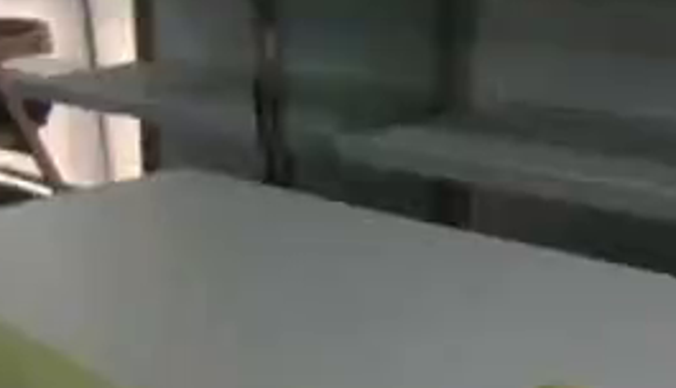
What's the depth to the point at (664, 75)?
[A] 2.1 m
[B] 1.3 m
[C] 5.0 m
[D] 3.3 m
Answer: B
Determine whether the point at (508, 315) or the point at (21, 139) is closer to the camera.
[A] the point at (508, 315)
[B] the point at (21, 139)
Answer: A
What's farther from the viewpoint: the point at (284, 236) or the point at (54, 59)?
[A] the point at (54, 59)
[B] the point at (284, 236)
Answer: A
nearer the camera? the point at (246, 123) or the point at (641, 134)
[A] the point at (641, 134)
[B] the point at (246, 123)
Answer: A
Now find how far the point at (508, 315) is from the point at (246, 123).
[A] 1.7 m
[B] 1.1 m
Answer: B
